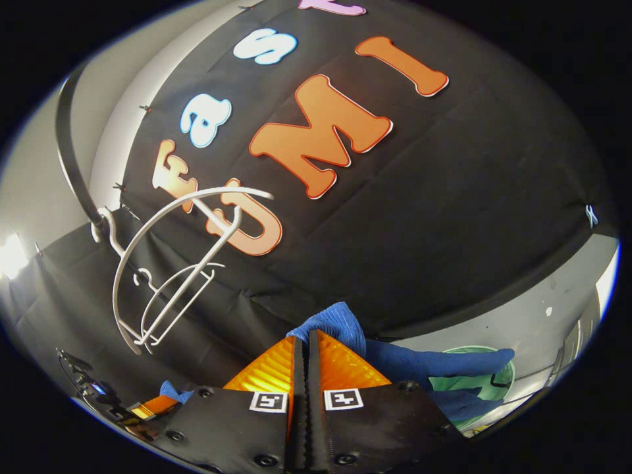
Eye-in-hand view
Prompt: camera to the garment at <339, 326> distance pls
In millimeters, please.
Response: Maybe 140 mm.

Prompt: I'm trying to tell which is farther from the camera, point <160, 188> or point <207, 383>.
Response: Point <160, 188> is further.

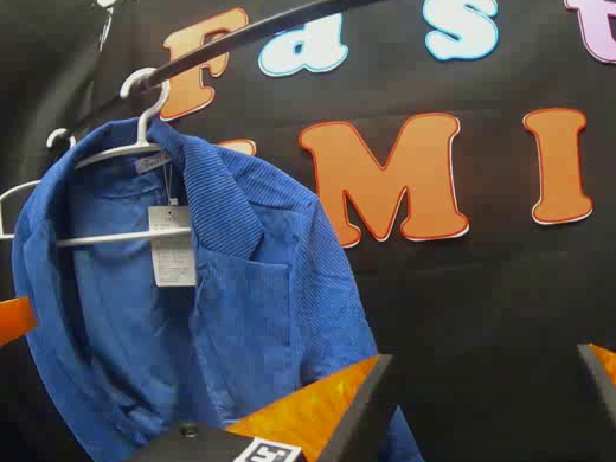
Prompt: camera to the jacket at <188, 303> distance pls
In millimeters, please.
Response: Maybe 425 mm.

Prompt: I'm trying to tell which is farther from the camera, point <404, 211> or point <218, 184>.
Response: Point <404, 211> is further.

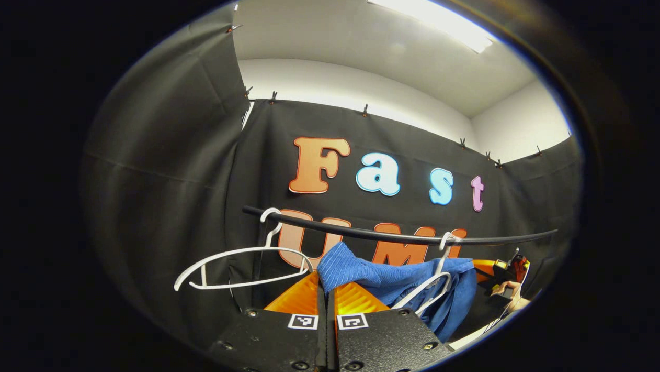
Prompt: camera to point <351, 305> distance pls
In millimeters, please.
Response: Maybe 80 mm.

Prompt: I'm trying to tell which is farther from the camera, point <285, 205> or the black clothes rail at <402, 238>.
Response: Point <285, 205> is further.

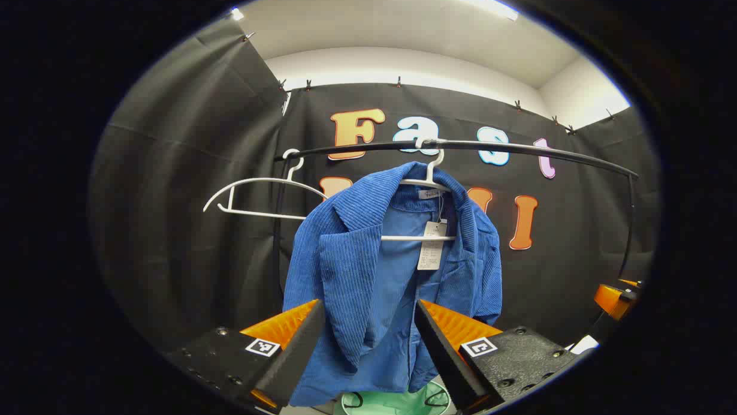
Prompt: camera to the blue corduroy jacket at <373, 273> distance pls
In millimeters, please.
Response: Maybe 203 mm.

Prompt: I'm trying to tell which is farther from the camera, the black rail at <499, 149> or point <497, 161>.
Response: Point <497, 161> is further.

